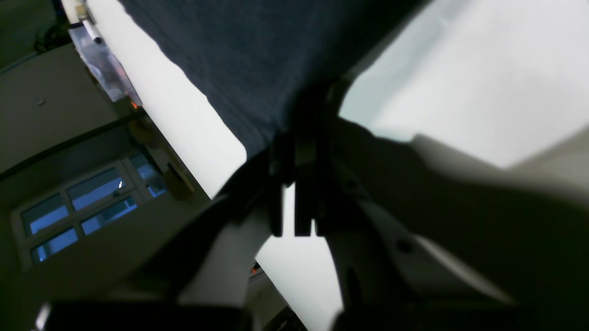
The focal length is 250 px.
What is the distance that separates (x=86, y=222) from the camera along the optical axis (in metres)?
2.309

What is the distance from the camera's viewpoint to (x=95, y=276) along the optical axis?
173.0 cm

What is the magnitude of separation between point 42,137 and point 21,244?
95.5 centimetres

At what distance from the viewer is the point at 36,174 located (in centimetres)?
222.4

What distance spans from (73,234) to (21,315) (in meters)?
0.793

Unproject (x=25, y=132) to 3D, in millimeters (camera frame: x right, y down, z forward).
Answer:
(-2454, -320, 2193)

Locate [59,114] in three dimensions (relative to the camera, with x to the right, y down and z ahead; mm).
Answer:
(-2264, -505, 2318)

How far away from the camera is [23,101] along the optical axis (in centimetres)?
227.7

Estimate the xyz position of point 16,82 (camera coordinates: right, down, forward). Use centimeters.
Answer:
(-269.6, -81.9, 231.8)

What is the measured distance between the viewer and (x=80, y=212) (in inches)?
92.23

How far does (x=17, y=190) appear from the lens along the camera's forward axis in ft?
7.139

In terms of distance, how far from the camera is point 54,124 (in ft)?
7.459

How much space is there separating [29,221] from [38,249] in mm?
311

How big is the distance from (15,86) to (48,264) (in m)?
1.803

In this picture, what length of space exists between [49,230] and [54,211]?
0.623 feet

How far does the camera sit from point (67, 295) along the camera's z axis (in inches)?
65.06

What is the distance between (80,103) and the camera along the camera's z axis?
2407 millimetres
